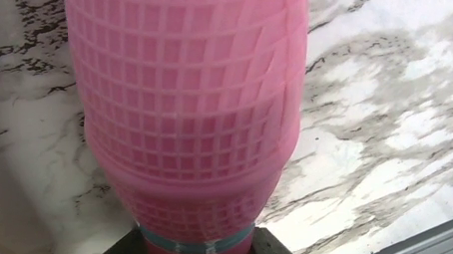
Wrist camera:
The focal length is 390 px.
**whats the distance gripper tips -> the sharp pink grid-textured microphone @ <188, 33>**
95 mm.

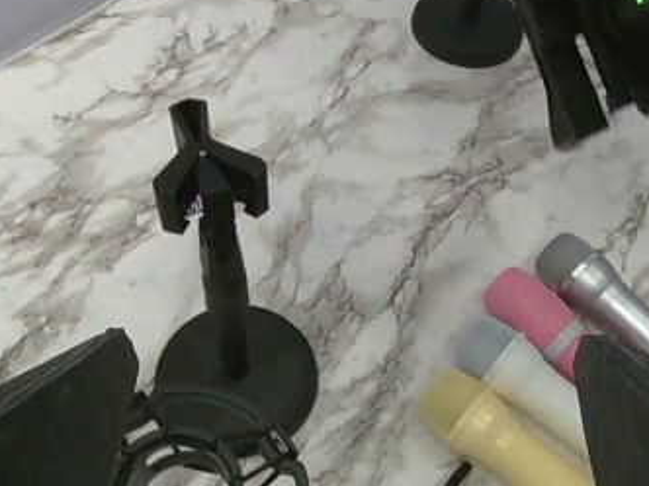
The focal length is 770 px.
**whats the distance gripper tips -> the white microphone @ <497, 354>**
373 mm.

